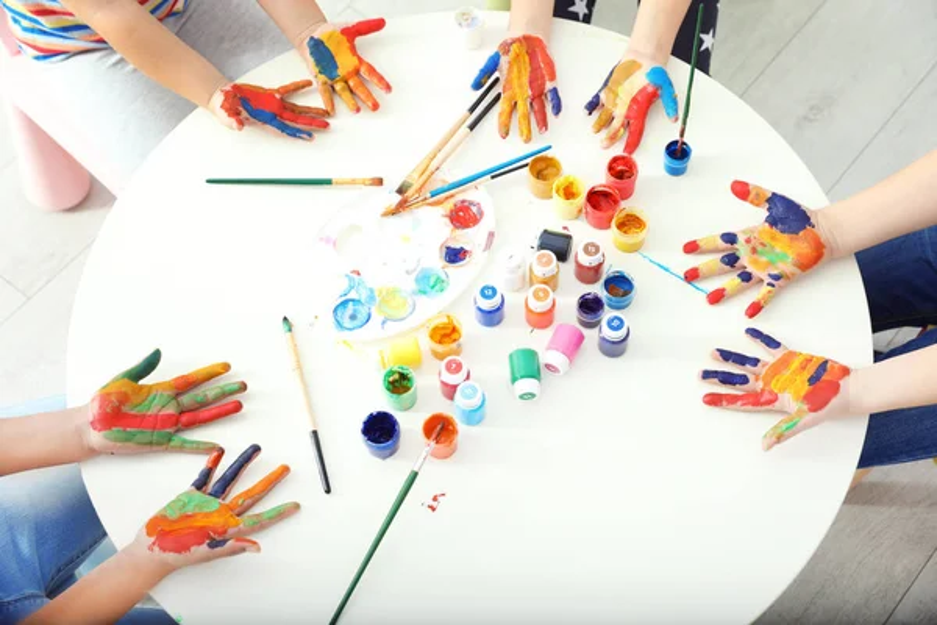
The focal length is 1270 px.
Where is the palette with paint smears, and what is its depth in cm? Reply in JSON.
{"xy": [403, 261], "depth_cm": 124.7}
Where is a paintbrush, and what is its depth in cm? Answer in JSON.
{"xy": [306, 402], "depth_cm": 117.4}
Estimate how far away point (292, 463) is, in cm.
115.6
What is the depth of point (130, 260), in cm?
127.8
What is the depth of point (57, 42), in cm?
148.5
